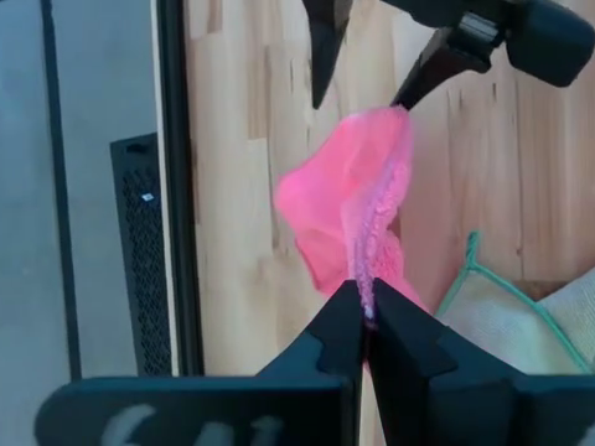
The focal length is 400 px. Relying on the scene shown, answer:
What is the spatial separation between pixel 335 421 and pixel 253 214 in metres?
0.388

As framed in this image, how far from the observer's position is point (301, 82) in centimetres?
39.0

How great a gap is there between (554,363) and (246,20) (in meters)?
0.416

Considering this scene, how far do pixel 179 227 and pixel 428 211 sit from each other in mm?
258

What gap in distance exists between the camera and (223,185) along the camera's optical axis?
1.423 ft

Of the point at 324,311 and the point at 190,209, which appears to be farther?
the point at 190,209

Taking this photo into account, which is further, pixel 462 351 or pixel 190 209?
pixel 190 209

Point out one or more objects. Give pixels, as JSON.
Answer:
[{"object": "hot pink towel", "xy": [350, 212]}]

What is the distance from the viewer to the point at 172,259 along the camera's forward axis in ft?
1.455

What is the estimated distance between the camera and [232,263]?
0.434m

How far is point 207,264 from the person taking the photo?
1.469 feet

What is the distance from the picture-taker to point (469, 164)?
1.080 ft

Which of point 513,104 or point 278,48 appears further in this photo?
point 278,48

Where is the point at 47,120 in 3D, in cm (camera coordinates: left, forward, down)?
(106.4, 177.7, -43.7)

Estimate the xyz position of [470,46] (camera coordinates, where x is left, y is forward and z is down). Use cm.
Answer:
(-8.9, 20.0, -9.1)

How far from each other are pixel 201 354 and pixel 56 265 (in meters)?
1.650

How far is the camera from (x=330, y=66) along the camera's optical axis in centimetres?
23.5

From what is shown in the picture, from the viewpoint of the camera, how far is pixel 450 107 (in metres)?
0.333
